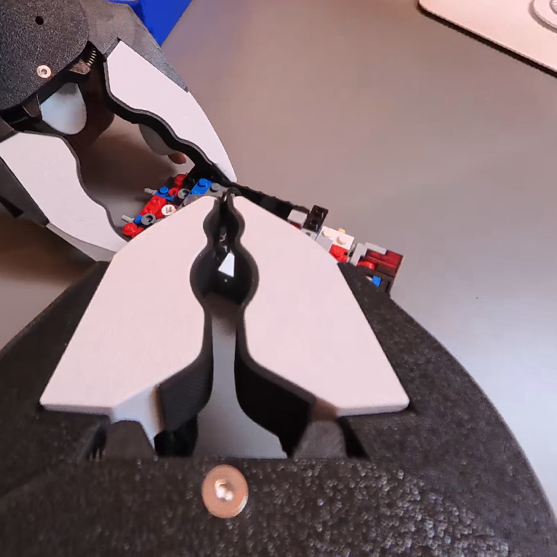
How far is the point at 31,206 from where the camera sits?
153 millimetres

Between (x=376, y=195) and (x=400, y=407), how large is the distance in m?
0.178

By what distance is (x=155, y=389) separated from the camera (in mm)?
67

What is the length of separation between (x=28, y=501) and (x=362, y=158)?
237mm

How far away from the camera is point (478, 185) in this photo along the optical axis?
0.768ft

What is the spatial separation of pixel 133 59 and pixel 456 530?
199 millimetres

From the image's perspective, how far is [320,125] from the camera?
25.6cm

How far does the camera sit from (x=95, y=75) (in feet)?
0.571

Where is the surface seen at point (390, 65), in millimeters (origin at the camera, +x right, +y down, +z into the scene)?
(85, -169, 289)

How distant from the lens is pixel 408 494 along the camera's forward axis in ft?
0.186

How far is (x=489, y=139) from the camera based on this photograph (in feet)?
0.826

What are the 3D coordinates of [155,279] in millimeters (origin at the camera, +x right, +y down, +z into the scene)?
(-30, -1, 88)

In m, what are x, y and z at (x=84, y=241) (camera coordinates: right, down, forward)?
(-0.092, -0.019, 0.166)

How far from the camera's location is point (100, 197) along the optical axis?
0.225 meters

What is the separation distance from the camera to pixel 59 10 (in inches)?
5.65
